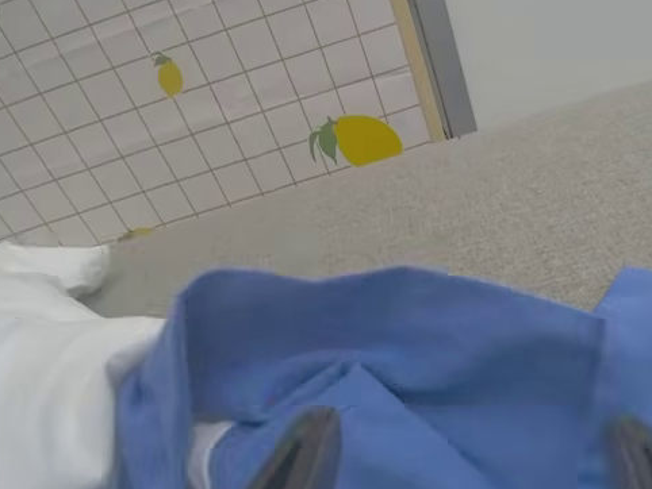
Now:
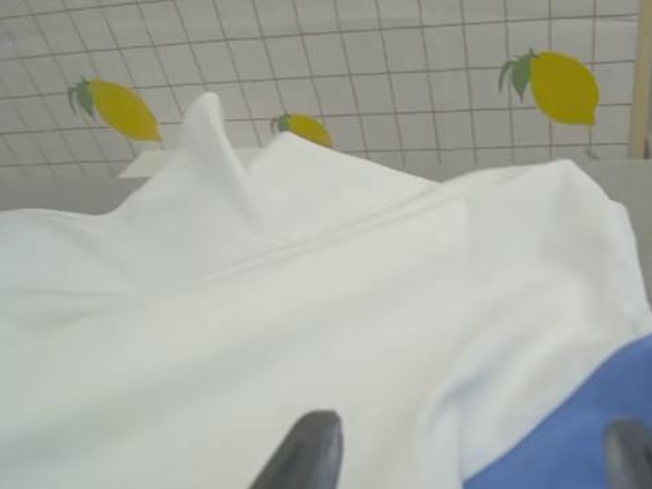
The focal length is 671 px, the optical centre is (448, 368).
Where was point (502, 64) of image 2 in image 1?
[308, 136]
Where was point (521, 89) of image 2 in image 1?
[332, 154]
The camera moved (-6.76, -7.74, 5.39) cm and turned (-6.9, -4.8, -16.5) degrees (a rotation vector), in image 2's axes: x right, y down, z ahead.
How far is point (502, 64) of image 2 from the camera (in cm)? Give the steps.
Match in image 1: (308, 136)
Lens distortion: small
Corrected for the turn = (308, 136) rotated by (6.9, 4.8, 16.5) degrees = (445, 21)
Shift in x = 445 - 502 = -57 px
Pixels from centre = 445 - 448 = -3 px
Depth = (focal length * move right - pixels from centre * move ahead) / shift = (671 * (-6.76) - (-3) * 5.39) / (-57) = (-4535.96 - (-16.17)) / (-57) = -4519.79 / (-57) = 79.3 cm
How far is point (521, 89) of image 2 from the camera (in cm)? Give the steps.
Match in image 1: (332, 154)
Lens distortion: small
Corrected for the turn = (332, 154) rotated by (6.9, 4.8, 16.5) degrees = (464, 46)
Shift in x = 464 - 521 = -57 px
Pixels from centre = 464 - 448 = 16 px
Depth = (focal length * move right - pixels from centre * move ahead) / shift = (671 * (-6.76) - 16 * 5.39) / (-57) = (-4535.96 - 86.24) / (-57) = -4622.2 / (-57) = 81.1 cm
